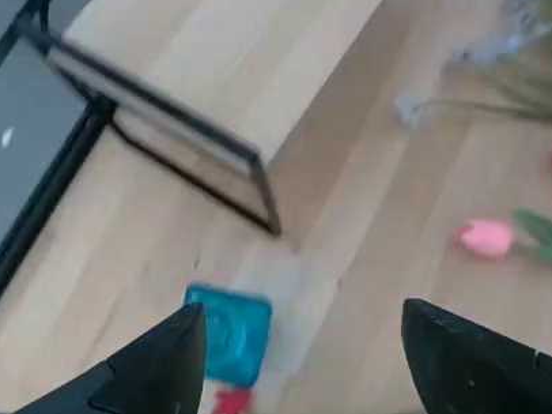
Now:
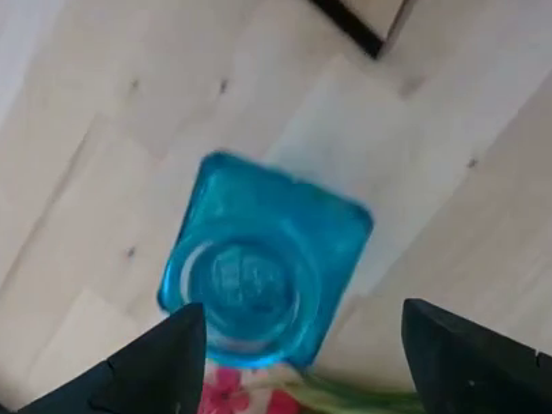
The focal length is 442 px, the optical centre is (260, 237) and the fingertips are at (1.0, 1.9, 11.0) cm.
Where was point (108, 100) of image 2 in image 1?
[130, 278]
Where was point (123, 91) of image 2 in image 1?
[139, 274]
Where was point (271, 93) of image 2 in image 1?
[223, 263]
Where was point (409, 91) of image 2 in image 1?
[297, 251]
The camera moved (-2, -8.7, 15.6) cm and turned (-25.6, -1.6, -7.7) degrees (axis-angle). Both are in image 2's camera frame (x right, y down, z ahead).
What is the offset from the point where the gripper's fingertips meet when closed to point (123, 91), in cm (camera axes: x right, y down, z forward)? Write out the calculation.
Same point in image 1: (139, 274)
Lens distortion: small
Corrected for the turn = (139, 274) rotated by (25.6, 1.6, 7.7) degrees = (154, 52)
Disparity in y = 52 - 91 = -39 px
Pixels from centre = 52 - 237 = -185 px
Depth = (focal length × move down - pixels from centre × move ahead) / disparity = (442 × (-8.7) - (-185) × 15.6) / (-39) = (-3845.4 - (-2886)) / (-39) = -959.4 / (-39) = 24.6 cm
Right of the camera = (x - centre x) × depth / focal length = (123 - 260) × 24.6 / 442 = -7.6 cm
Down from the camera = (y - centre y) × depth / focal length = (91 - 237) × 24.6 / 442 = -8.1 cm
From the fingertips = (right, down, depth) - fingertips = (-7.6, -8.1, 24.6) - (1.0, 1.9, 11.0) = (-8.6, -10.0, 13.6) cm
Between the fingers? no
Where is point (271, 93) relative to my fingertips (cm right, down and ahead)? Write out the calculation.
Same point in image 1: (223, 263)
Lens distortion: small
Corrected for the turn = (223, 263) rotated by (25.6, 1.6, 7.7) degrees = (244, 52)
Disparity in y = 52 - 93 = -41 px
Pixels from centre = 52 - 237 = -185 px
Depth = (focal length × move down - pixels from centre × move ahead) / disparity = (442 × (-8.7) - (-185) × 15.6) / (-41) = (-3845.4 - (-2886)) / (-41) = -959.4 / (-41) = 23.4 cm
Right of the camera = (x - centre x) × depth / focal length = (271 - 260) × 23.4 / 442 = 0.6 cm
Down from the camera = (y - centre y) × depth / focal length = (93 - 237) × 23.4 / 442 = -7.6 cm
From the fingertips = (right, down, depth) - fingertips = (0.6, -7.6, 23.4) - (1.0, 1.9, 11.0) = (-0.4, -9.5, 12.4) cm
Between the fingers? no
